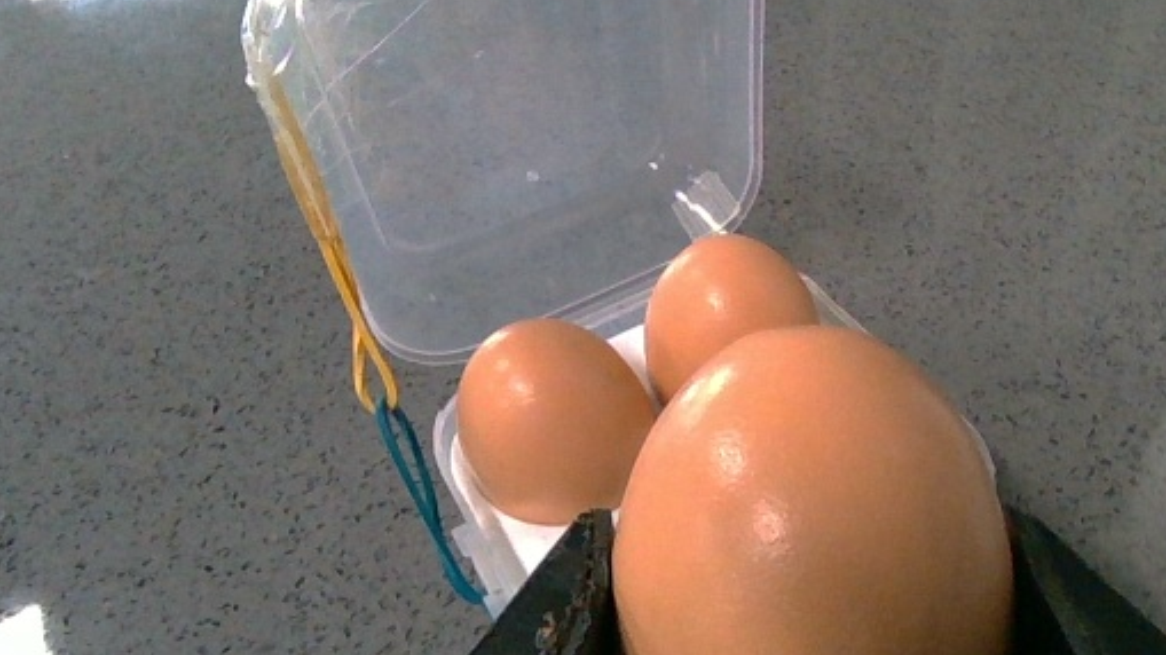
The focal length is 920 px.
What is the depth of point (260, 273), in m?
0.310
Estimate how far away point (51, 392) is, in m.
0.274
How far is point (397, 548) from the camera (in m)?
0.225
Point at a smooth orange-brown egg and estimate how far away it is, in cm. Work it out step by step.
Location: (814, 548)
Edge pixels: (617, 603), (1011, 603)
Size in the image = 1011 - 617 = 394 px
True size ≈ 3.7 cm
Distance = focal length × true size / size in the image = 920 × 3.7 / 394 = 8.6 cm
